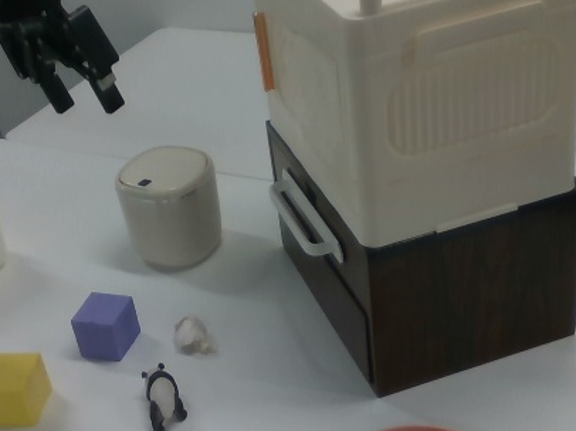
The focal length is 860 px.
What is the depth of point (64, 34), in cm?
81.1
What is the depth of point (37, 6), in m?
0.794
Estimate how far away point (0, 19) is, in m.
0.802
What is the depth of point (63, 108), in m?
0.909
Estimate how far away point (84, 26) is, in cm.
79.1
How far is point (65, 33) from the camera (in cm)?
82.3
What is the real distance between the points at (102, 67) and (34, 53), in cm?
9.4
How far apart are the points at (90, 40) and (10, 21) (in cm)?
7.7
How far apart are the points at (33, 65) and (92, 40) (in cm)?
10.1
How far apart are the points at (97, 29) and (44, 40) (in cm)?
5.7
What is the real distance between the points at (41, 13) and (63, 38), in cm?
3.0
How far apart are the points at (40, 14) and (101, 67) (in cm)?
7.6
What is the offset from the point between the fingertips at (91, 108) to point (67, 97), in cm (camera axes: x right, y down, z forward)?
-3.1, -1.6, 2.9
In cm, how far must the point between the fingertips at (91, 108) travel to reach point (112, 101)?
5.7
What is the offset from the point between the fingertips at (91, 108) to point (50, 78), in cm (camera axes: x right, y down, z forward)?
-4.6, -3.3, 1.4
